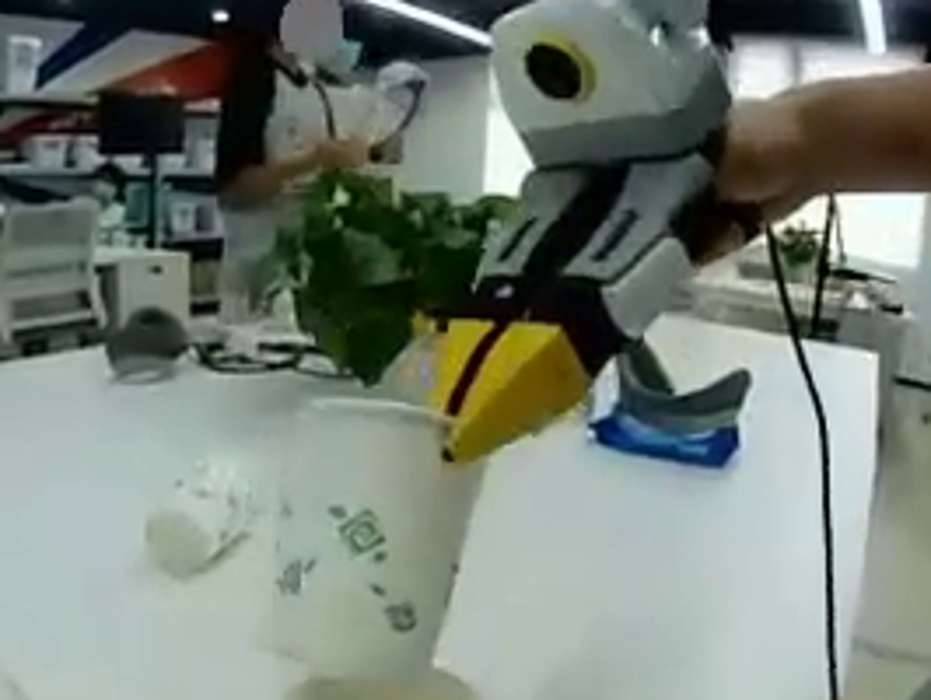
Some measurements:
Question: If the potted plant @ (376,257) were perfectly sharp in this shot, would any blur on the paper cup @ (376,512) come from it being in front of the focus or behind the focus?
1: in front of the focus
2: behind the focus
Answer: 1: in front of the focus

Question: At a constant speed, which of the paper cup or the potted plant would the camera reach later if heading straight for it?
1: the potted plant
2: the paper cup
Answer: 1: the potted plant

